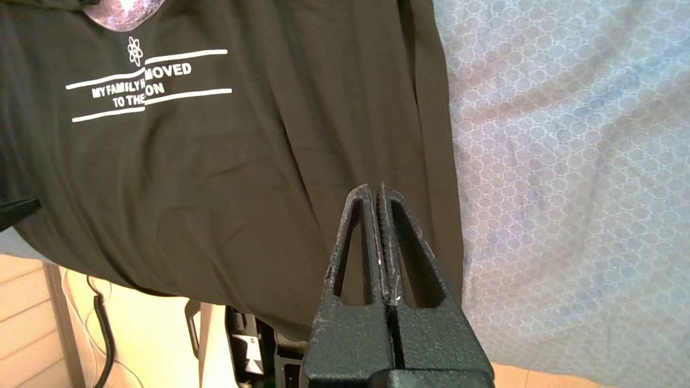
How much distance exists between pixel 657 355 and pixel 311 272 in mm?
231

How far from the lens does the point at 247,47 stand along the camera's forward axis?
238 mm

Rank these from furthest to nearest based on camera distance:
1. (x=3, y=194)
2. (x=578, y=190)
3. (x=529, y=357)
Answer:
(x=3, y=194) > (x=529, y=357) > (x=578, y=190)

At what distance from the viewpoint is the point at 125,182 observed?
0.289m

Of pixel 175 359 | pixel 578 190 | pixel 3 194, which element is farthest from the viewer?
pixel 175 359

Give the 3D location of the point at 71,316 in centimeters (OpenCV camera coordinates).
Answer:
(-102.0, 44.9, 127.0)

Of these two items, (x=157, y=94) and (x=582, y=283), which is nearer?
(x=582, y=283)

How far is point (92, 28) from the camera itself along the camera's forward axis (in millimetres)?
273

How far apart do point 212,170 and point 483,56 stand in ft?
0.667

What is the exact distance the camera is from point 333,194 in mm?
242

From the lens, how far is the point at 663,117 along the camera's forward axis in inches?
6.90

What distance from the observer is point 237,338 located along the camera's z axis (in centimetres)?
77.5

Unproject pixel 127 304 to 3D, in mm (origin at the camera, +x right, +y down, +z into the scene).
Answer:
(-752, 375, 1179)

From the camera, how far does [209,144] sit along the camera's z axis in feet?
0.857

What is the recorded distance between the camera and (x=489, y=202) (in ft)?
0.704

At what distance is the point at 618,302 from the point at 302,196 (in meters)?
0.211

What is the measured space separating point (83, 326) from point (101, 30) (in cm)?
141.4

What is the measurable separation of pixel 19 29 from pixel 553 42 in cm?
40.7

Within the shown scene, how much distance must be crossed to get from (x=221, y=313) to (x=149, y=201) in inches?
19.64

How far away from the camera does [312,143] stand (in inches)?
9.30

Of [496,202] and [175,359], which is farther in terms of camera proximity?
[175,359]

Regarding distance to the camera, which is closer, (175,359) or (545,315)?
(545,315)

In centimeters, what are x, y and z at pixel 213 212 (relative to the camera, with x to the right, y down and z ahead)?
(-10.6, 1.4, 27.5)
